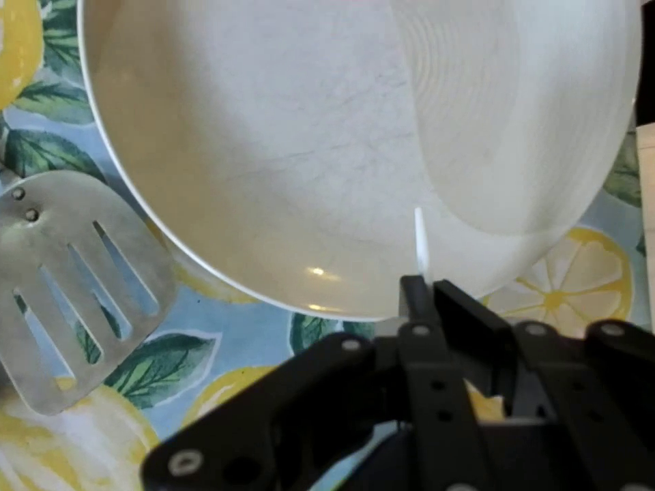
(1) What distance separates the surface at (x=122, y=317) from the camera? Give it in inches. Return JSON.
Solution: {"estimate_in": 7.8}
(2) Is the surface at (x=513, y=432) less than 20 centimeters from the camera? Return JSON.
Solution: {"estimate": true}
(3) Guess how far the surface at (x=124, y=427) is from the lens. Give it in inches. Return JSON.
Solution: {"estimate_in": 9.0}
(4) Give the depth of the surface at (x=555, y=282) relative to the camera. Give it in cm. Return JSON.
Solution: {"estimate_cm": 23.9}
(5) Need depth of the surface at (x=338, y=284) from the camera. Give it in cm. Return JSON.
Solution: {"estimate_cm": 21.0}
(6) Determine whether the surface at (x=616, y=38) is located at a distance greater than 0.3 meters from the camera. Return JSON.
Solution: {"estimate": false}
